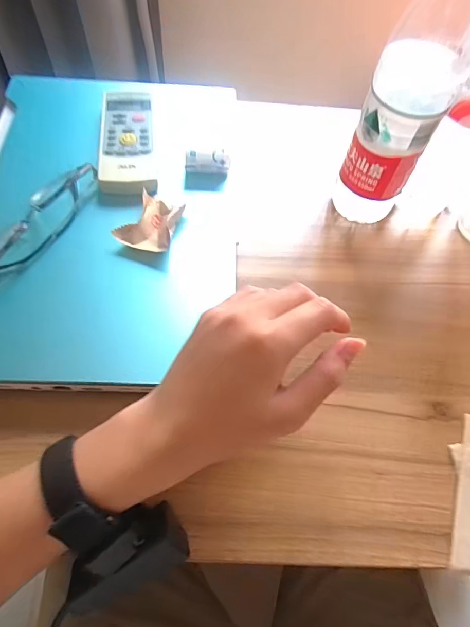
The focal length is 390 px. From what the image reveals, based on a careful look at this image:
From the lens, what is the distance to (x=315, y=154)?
426mm

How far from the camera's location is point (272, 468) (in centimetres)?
28.1

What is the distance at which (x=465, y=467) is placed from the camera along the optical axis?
29.4cm

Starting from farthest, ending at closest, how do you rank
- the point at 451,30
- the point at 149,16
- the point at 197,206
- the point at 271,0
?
the point at 271,0 > the point at 149,16 > the point at 197,206 > the point at 451,30

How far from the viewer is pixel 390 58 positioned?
29.2 centimetres

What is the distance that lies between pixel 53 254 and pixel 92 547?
0.764 ft

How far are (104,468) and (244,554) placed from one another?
117mm

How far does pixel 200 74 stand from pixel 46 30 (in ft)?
1.81

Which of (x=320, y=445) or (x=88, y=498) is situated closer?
(x=88, y=498)

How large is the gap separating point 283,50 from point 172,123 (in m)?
1.20

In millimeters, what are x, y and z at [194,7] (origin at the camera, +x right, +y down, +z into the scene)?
(-134, -1012, 1291)

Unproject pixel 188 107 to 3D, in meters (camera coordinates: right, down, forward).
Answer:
(-0.050, -0.222, 0.421)

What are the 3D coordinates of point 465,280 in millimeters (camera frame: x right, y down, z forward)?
(219, -31, 373)

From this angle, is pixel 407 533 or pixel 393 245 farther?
pixel 393 245

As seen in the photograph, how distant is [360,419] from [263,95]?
4.716ft

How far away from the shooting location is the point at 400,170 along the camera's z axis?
0.34 meters

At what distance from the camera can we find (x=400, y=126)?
30.3 cm

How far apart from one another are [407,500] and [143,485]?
19.0 cm

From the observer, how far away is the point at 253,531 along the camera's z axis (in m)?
0.27

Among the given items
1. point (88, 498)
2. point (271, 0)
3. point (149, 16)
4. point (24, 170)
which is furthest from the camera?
point (271, 0)

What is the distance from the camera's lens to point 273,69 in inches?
54.69

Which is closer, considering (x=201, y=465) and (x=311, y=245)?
(x=201, y=465)

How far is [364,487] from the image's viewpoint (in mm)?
284
